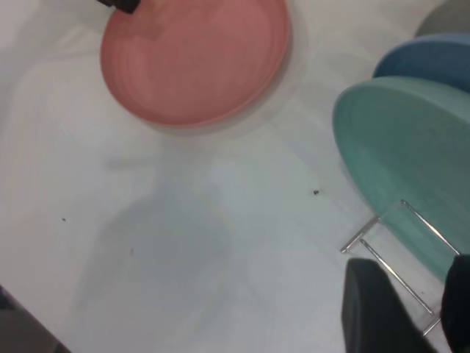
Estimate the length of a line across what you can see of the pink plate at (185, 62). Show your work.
True size ≈ 19.5 cm
Opposite edges: (101, 63), (280, 63)
Apparent size = 280 - 101 = 179 px
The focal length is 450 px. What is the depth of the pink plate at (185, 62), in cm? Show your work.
Depth = focal length × true size / apparent size = 450 × 19.5 / 179 = 49.0 cm
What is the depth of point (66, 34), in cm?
54.1
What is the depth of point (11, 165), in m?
0.50
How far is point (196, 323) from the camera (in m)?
0.39
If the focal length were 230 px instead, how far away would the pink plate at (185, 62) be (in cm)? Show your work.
Depth = focal length × true size / apparent size = 230 × 19.5 / 179 = 25.1 cm
